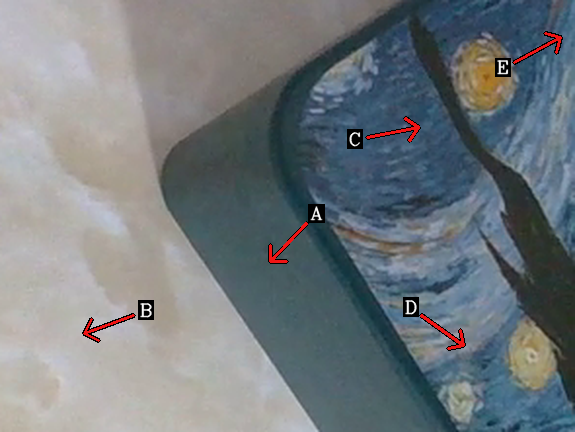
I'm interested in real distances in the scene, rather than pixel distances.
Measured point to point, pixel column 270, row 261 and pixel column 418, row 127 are 1.4 inches apart.
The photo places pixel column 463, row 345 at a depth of 4.8 inches.
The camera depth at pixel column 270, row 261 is 5.4 inches.
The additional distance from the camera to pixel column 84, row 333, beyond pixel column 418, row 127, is 2.0 inches.
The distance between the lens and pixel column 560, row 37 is 5.2 inches.
